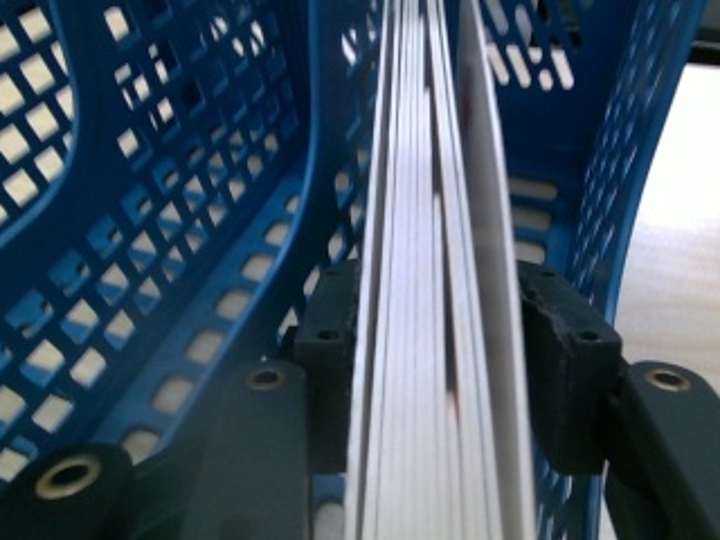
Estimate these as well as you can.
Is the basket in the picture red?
No, it's blue.
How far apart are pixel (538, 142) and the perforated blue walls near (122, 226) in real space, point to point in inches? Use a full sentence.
The perforated blue walls near (122, 226) lies at a distance from pixel (538, 142) of about 8.6 inches.
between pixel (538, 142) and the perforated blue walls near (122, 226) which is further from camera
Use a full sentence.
From the camera's viewpoint, the farther of pixel (538, 142) and the perforated blue walls near (122, 226) is pixel (538, 142).
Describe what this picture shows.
A black gripper holds a thin stack of white, paper-like sheets upright inside a blue plastic basket with holes in its sides, with a pale surface visible to the right.
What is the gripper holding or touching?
A stack of thin white sheets, like a book or magazine.
